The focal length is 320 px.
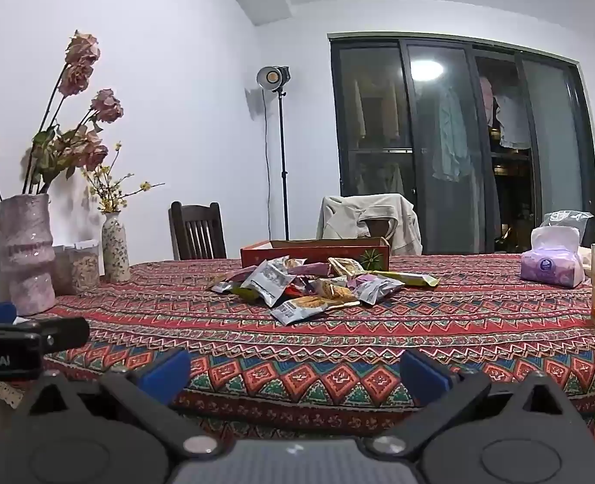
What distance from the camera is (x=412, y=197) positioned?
7.667ft

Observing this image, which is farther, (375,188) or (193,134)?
(375,188)

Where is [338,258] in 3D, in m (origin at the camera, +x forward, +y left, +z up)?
(0.680, -0.087, -0.034)

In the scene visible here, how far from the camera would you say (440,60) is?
215.6 centimetres

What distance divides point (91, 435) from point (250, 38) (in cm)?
271.8

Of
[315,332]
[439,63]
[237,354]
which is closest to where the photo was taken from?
[237,354]

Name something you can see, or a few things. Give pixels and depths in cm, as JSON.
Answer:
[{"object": "silver-and-yellow packet", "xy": [304, 308], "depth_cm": 43.1}, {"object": "shallow red box", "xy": [315, 251], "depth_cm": 69.1}, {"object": "large pink vase", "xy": [30, 252], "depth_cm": 46.9}, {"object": "small floral vase", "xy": [116, 250], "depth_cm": 76.8}, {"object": "tissue pack", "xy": [551, 265], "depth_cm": 50.3}]

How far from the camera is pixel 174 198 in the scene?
4.242 ft

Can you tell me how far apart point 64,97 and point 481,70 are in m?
3.046

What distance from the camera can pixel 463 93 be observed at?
2.168 metres

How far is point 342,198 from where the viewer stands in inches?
66.37

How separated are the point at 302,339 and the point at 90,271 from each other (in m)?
0.622

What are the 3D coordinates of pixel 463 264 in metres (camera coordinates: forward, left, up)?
(0.788, -0.450, -0.051)

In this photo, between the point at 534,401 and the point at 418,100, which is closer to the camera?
the point at 534,401

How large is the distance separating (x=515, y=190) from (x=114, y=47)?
3.426 metres

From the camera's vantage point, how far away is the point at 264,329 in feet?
1.311

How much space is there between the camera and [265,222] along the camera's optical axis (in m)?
2.255

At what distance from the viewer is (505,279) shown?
58.8cm
